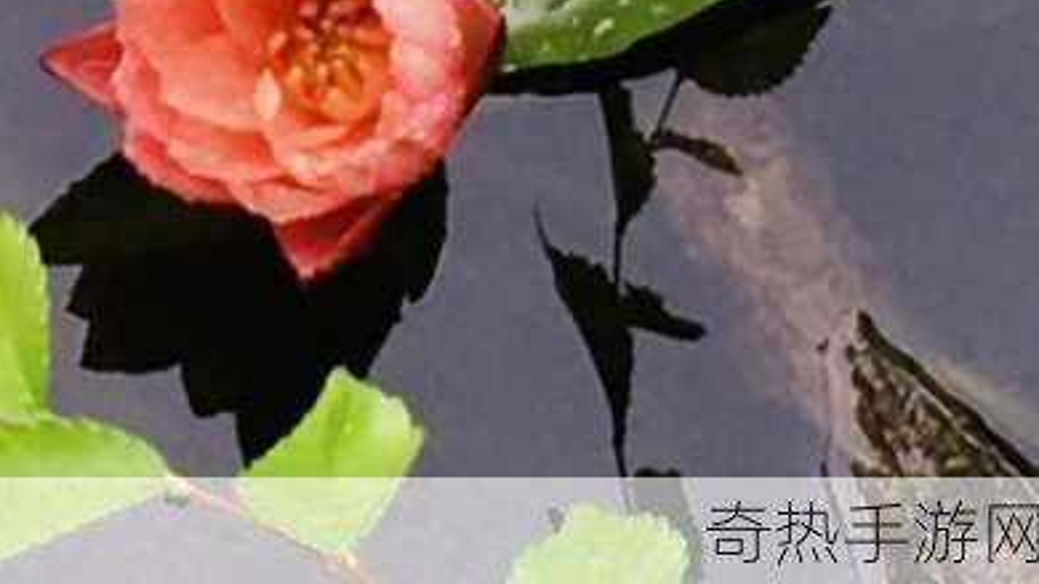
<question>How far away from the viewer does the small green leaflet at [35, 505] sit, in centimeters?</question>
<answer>60.6cm</answer>
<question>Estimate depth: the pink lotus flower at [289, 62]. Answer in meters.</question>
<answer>0.663m</answer>
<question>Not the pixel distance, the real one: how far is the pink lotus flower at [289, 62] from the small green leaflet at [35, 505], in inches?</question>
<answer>3.7in</answer>
